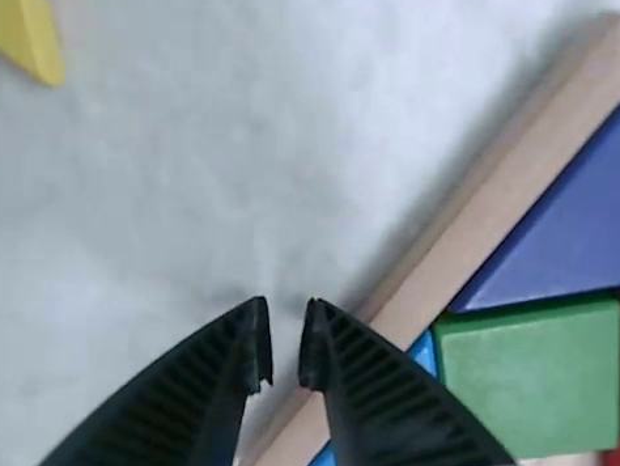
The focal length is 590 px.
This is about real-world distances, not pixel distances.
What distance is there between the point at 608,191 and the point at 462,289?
3.1 centimetres

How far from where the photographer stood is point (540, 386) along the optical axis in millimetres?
119

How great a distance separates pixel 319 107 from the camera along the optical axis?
0.113 meters

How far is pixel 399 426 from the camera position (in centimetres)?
8.6

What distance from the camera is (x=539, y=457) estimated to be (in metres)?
0.126

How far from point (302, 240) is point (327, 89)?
3.1 cm

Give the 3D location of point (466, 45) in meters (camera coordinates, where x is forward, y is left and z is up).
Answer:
(0.109, -0.029, 0.034)

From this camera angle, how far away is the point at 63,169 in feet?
0.383

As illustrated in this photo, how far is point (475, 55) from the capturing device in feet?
0.359

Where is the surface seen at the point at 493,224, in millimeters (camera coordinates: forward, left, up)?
(107, -33, 2)

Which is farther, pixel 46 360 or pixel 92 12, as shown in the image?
pixel 46 360

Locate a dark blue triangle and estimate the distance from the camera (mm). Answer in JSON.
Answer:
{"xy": [610, 219], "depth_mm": 105}

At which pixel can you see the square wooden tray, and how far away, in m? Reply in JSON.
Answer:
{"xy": [505, 204], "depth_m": 0.106}

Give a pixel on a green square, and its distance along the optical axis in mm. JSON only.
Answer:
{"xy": [525, 376], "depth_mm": 118}

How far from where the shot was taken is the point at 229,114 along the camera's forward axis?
113 millimetres

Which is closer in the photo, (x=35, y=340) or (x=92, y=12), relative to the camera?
(x=92, y=12)

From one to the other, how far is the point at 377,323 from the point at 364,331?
10 mm

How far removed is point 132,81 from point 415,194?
5.9 centimetres

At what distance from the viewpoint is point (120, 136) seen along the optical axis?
114mm
